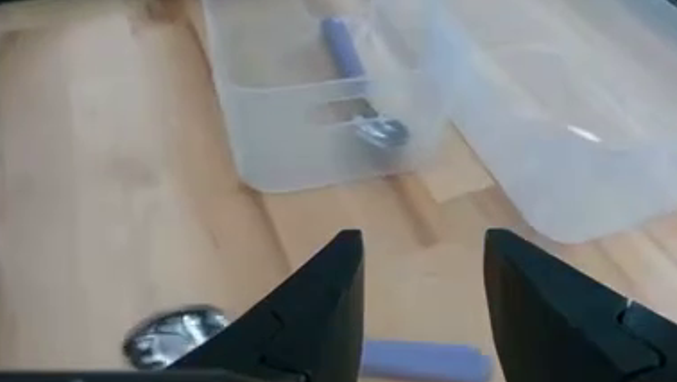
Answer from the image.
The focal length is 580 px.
From the viewpoint of this photo, the surface at (124, 339) is 28.0 centimetres away.
Of the surface at (532, 300) and the surface at (253, 26), the lower depth value goes to the surface at (532, 300).
Along the camera's viewing axis, the surface at (534, 269) is 8.5 centimetres out.
Comparing the surface at (190, 257) with the surface at (627, 92), the object at greater depth is the surface at (627, 92).
A string stretched from the surface at (532, 300) to the surface at (253, 26) would measure 42.2 centimetres.
The depth of the surface at (554, 217) is 31.4 centimetres.
